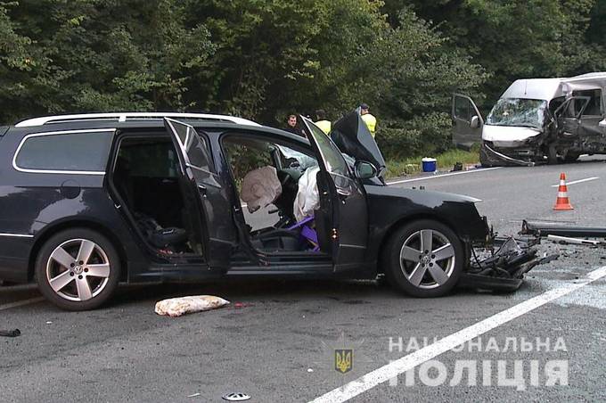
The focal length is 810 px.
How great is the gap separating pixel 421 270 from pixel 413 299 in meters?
0.25

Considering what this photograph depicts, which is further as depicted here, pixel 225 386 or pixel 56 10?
pixel 56 10

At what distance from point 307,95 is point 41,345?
52.0ft

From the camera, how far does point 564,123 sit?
2327 cm

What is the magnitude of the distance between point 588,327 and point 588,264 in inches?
93.4

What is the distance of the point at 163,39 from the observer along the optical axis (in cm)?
1748

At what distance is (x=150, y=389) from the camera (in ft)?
15.6

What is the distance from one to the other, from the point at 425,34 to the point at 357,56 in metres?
4.22

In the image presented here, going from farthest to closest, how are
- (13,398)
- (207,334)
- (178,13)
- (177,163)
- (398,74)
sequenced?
(398,74)
(178,13)
(177,163)
(207,334)
(13,398)

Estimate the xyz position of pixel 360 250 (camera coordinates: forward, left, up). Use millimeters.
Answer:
(6684, -472, -406)

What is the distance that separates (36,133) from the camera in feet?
22.2

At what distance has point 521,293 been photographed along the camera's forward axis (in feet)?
22.7

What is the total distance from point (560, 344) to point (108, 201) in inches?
142

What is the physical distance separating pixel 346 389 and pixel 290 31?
15.8 m

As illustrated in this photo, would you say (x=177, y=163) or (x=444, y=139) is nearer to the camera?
(x=177, y=163)

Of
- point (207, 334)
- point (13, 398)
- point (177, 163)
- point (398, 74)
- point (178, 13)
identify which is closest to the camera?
point (13, 398)

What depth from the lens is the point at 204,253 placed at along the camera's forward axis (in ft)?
21.6

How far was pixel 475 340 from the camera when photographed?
5.60 metres

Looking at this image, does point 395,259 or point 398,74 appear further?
point 398,74

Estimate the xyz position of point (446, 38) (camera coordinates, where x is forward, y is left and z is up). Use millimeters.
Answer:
(27781, -4881, 5551)

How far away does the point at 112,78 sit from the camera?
16172 millimetres

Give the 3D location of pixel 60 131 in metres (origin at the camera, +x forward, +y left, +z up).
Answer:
(6.79, 2.03, 0.58)

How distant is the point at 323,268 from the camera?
6695mm
